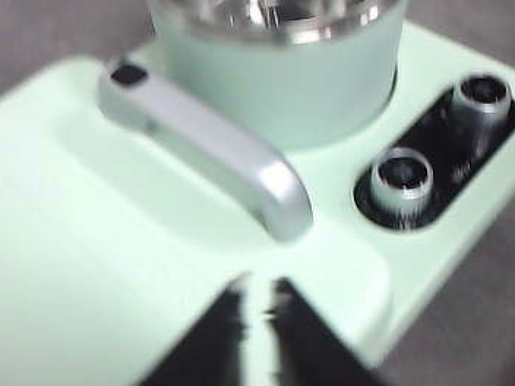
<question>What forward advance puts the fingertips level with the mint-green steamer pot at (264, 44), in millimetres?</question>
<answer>The mint-green steamer pot at (264, 44): 229 millimetres.</answer>
